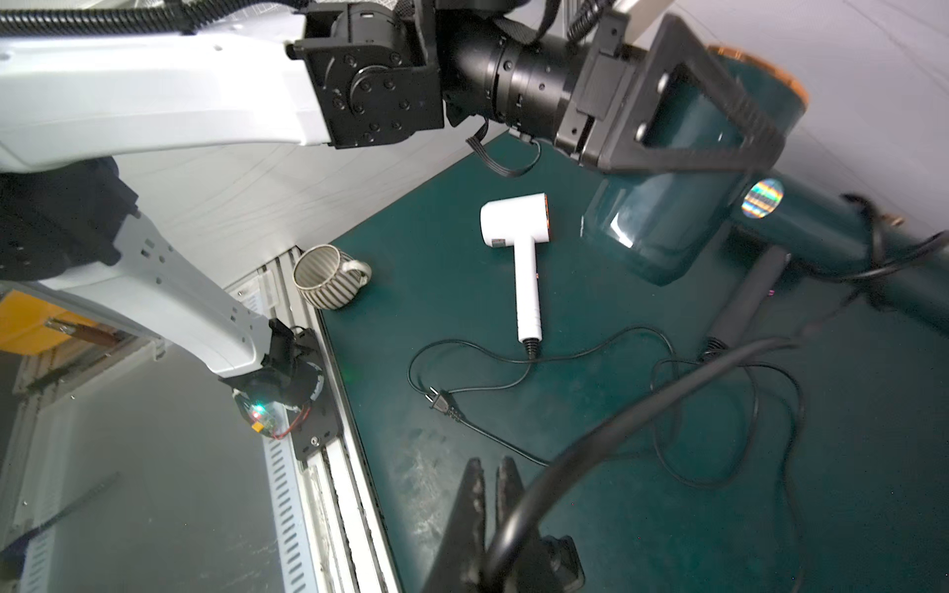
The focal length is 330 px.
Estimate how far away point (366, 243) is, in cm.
68.8
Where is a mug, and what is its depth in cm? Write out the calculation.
Location: (331, 276)
Edge pixels: (304, 253), (353, 297)
Span in the image = sqrt((353 - 304)**2 + (297 - 253)**2) = 66 px
Actual span ~ 11.5 cm
Distance = focal length * actual span / span in the image = 330 * 11.5 / 66 = 57.5 cm
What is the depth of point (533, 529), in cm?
6.9
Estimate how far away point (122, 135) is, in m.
0.194
